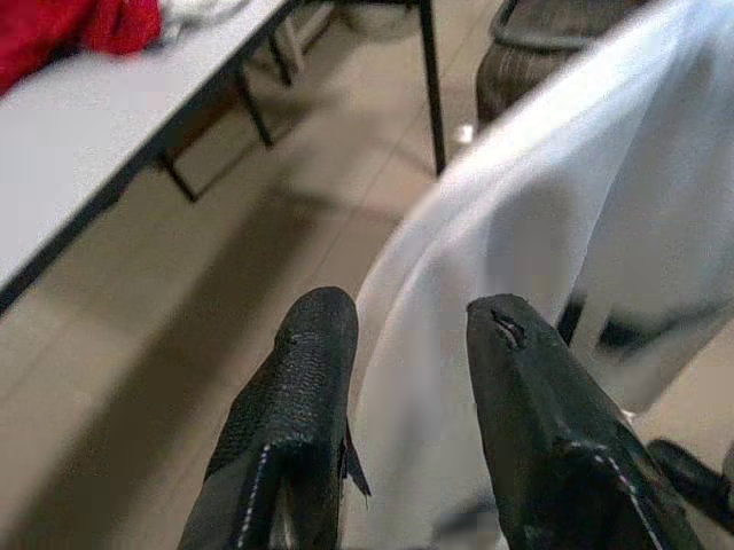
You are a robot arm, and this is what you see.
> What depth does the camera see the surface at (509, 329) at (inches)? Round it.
3
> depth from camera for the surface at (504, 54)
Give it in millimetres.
875
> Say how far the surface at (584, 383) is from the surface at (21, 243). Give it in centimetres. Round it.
40
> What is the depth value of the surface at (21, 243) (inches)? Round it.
13
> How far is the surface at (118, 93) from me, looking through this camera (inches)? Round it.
17
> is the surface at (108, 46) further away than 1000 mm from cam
no
